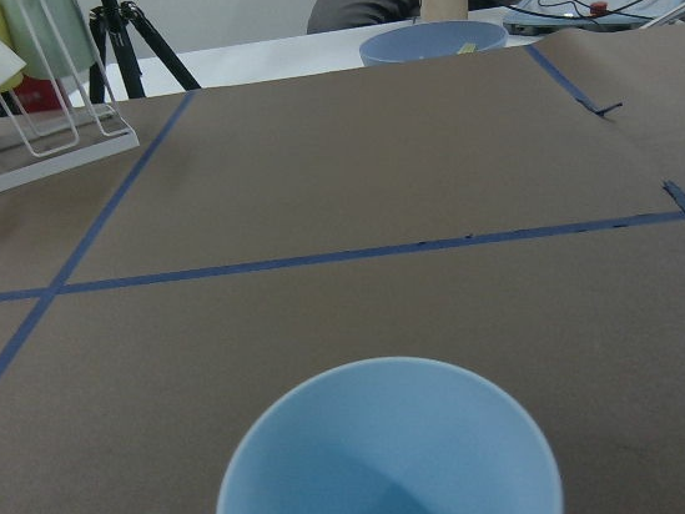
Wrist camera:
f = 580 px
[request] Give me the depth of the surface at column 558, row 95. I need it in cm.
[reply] It's about 52.7 centimeters away.
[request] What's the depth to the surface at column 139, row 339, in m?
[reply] Looks like 0.321 meters.
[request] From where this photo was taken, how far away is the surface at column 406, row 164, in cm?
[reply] Somewhere near 45.4 centimeters.
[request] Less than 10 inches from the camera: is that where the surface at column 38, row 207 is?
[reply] No
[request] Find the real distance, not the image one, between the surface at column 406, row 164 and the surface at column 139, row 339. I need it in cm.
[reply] Around 24.0 centimeters.
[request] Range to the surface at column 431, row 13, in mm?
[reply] Its depth is about 1201 millimeters.
